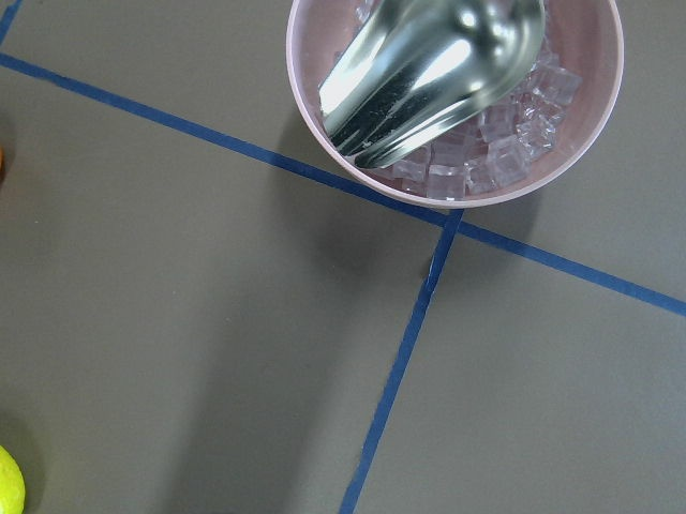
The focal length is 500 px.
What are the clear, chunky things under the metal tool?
Clear ice-like cubes

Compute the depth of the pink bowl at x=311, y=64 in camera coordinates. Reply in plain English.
13.0 inches from the camera.

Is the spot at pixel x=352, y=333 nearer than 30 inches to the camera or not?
yes

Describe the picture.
A pink bowl of clear cubes with a shiny metal scoop in it sits on a grey surface marked with blue lines, with a yellow object partly visible at the lower left.

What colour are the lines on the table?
The lines are blue.

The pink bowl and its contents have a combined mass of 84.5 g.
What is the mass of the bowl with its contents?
The bowl with its contents has a mass of 84.5 g.

